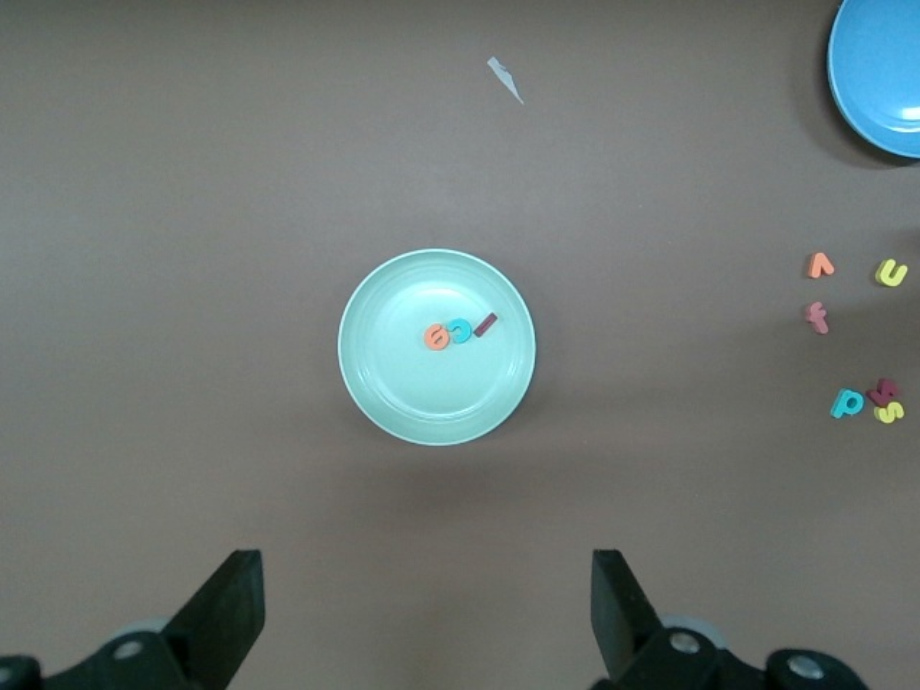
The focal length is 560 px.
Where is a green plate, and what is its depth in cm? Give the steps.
Position in the image: (429, 396)
Edge pixels: (338, 347), (535, 347)
Apparent size = 535 − 338 = 197 px
Actual size ≈ 19.7 cm
Depth = focal length × actual size / apparent size = 560 × 19.7 / 197 = 56.0 cm
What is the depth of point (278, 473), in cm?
60.1
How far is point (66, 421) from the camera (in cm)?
59.9
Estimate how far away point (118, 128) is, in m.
0.560
